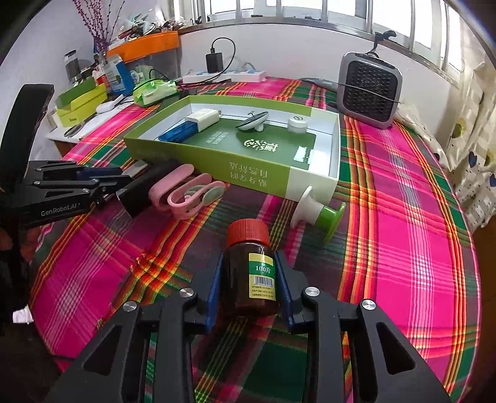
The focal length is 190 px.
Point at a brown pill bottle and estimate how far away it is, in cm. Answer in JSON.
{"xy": [248, 269], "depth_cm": 9.1}
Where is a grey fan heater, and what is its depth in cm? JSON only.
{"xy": [369, 87], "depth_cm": 22.4}
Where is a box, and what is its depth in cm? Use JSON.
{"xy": [255, 151], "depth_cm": 20.6}
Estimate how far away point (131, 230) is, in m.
0.14
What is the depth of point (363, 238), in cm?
13.3
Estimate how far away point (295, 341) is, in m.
0.09
